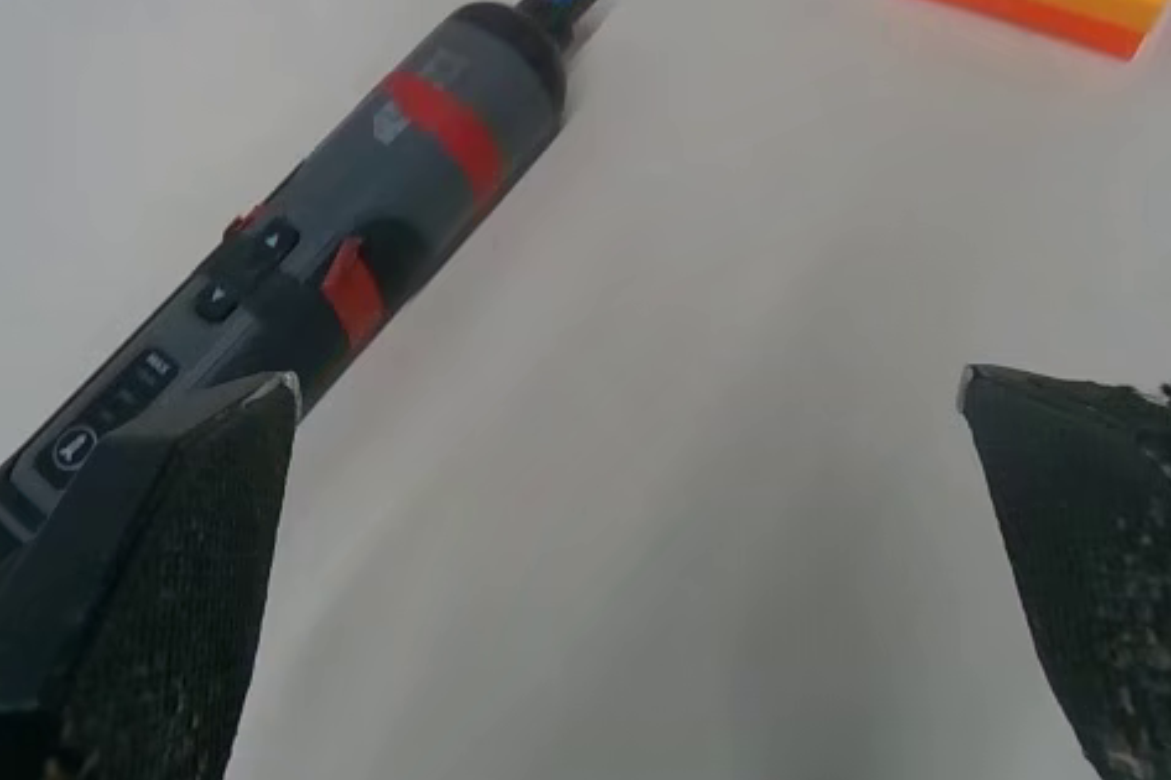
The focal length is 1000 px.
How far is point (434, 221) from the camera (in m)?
0.192
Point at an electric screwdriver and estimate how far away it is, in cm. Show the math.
Position in the image: (313, 271)
Edges: (239, 218), (367, 340)
Size in pixels = √((367 − 239)² + (340 − 218)²) = 177 px
True size ≈ 3.3 cm
Depth = focal length × true size / size in pixels = 1000 × 3.3 / 177 = 18.6 cm
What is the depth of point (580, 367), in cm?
19.5
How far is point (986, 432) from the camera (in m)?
0.098
